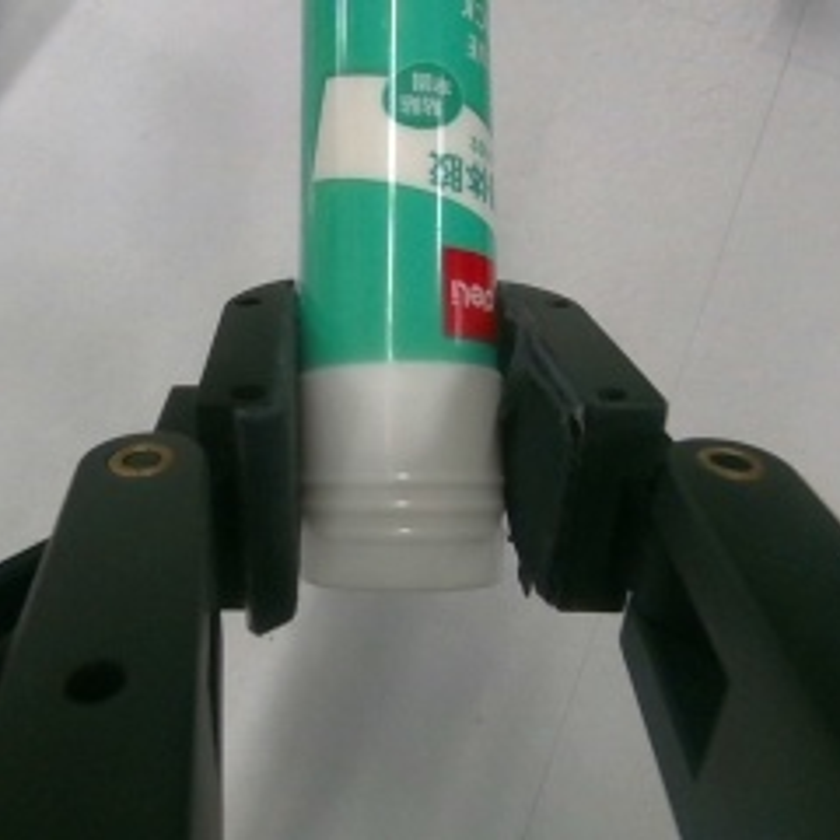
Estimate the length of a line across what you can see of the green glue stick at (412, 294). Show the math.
Actual span ≈ 2.4 cm
Endpoints: (299, 296), (495, 294)
Span in pixels = √((495 - 299)² + (296 - 294)²) = 196 px
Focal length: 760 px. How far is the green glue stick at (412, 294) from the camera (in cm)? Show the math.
Depth = focal length × actual span / span in pixels = 760 × 2.4 / 196 = 9.3 cm
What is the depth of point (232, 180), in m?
0.19
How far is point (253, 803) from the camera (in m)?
0.14
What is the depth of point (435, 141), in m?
0.09
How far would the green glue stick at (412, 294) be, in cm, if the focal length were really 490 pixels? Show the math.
Depth = focal length × actual span / span in pixels = 490 × 2.4 / 196 = 6.0 cm
